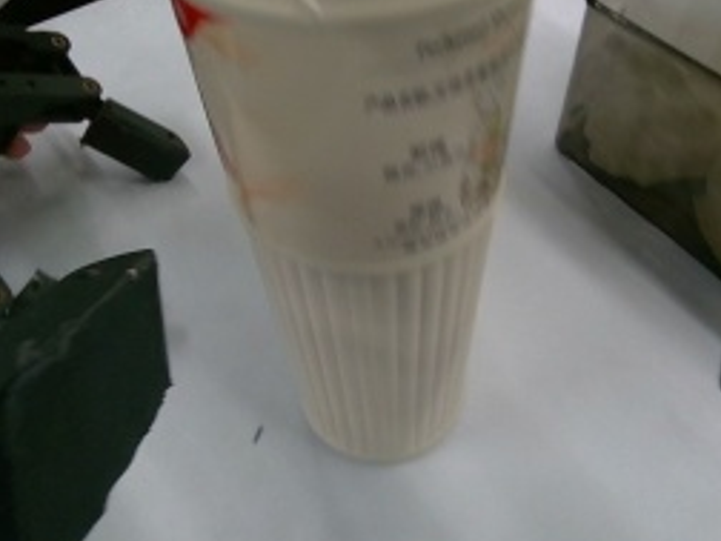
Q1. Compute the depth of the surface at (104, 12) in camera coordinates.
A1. about 14.2 inches

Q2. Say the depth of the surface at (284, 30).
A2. about 3.4 inches

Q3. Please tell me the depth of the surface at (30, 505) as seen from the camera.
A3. about 2.5 inches

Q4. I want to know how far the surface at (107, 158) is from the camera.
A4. about 11.6 inches

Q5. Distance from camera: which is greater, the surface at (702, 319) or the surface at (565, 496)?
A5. the surface at (702, 319)

